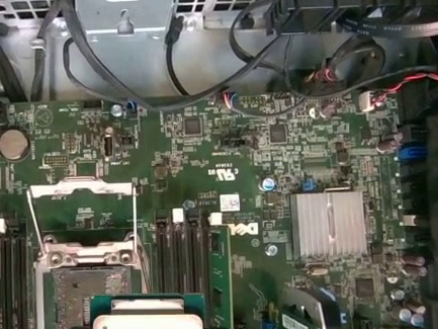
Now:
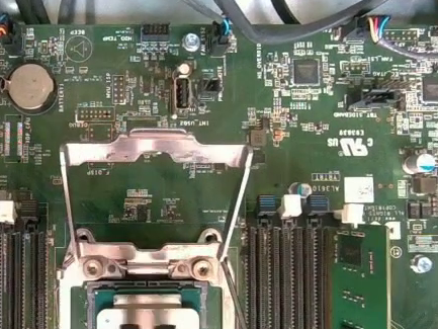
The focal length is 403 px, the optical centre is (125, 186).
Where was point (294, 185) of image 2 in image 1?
[186, 201]
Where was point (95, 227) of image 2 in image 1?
[57, 233]
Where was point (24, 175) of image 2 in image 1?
[11, 201]
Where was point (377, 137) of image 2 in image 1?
[241, 167]
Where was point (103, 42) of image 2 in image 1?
[59, 112]
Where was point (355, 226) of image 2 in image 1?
[216, 226]
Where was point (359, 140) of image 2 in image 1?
[229, 170]
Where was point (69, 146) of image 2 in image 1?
[31, 187]
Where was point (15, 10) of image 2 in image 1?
[2, 90]
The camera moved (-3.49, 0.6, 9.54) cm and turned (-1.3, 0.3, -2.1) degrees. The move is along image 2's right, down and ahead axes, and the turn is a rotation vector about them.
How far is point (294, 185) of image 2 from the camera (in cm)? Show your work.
In image 1: (186, 201)
Lens distortion: small
With the camera's turn undone = (186, 201) rotated by (1.3, -0.3, 2.1) degrees = (183, 194)
Parallax in x = 183 - 294 = -111 px
Pixels from centre = 183 - 125 = 58 px
Depth = (focal length · move right - pixels from centre · move ahead) / parallax = (403 · (-3.49) - 58 · 9.54) / (-111) = (-1406.47 - 553.32) / (-111) = -1959.79 / (-111) = 17.7 cm
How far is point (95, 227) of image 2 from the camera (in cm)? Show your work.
In image 1: (57, 233)
Lens distortion: small
With the camera's turn undone = (57, 233) rotated by (1.3, -0.3, 2.1) degrees = (53, 221)
Parallax in x = 53 - 95 = -42 px
Pixels from centre = 53 - 125 = -72 px
Depth = (focal length · move right - pixels from centre · move ahead) / parallax = (403 · (-3.49) - (-72) · 9.54) / (-42) = (-1406.47 - (-686.88)) / (-42) = -719.59 / (-42) = 17.1 cm
